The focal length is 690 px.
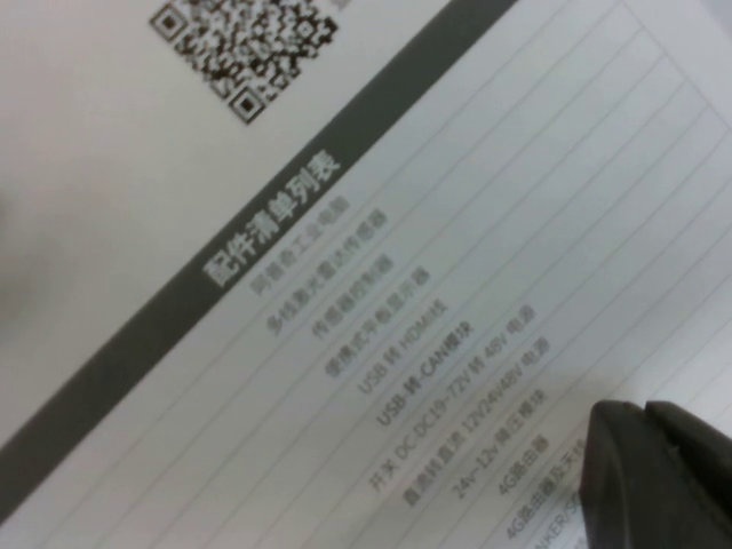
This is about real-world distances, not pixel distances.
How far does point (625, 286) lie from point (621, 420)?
0.104 feet

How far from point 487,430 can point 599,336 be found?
0.03 m

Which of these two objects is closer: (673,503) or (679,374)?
(673,503)

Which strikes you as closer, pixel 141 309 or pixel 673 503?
pixel 673 503

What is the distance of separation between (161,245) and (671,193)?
0.09 meters

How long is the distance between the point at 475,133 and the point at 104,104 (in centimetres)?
6.2

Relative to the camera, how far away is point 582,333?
125mm

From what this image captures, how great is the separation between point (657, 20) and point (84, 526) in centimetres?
13.3

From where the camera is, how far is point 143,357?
4.36 inches

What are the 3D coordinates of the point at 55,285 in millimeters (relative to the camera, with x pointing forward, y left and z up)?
(109, 48, 0)

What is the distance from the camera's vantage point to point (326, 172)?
11.6cm

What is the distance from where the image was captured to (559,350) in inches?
4.87

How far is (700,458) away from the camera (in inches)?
3.61

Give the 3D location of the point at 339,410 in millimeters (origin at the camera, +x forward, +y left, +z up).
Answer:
(116, 4, -21)

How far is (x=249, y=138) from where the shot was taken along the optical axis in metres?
0.12

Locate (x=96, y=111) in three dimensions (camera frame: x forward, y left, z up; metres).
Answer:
(0.111, 0.042, 0.027)

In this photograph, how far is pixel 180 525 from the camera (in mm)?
111

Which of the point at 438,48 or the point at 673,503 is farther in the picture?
the point at 438,48

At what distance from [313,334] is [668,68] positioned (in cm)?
8.3

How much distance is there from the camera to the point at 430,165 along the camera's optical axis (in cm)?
12.0

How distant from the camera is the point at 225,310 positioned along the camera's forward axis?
0.11m
